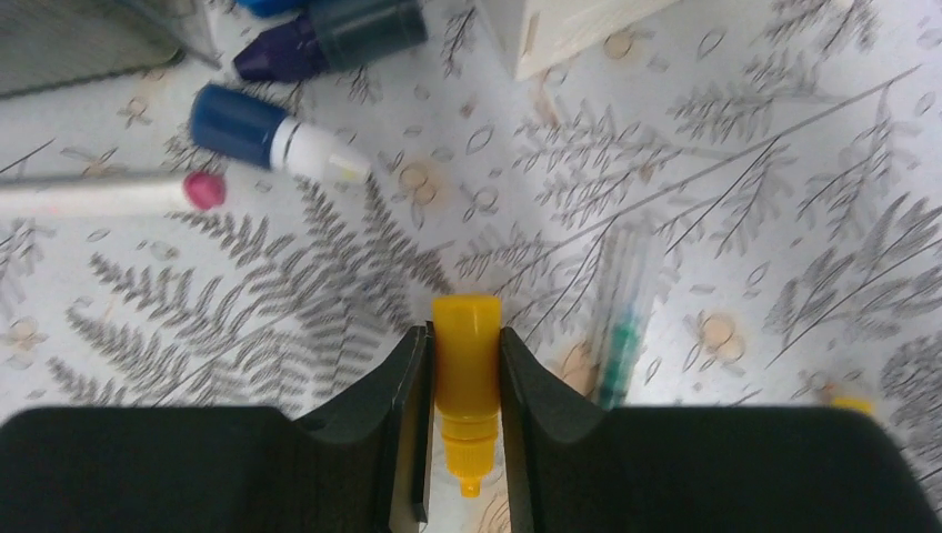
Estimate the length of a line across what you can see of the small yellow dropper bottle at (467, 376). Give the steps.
True span ≈ 6.1 cm
Edge pixels: (467, 294), (467, 496)
Apparent span = 496 - 294 = 202 px
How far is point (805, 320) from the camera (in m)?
0.152
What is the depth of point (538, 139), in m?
0.153
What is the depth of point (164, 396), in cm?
15.7
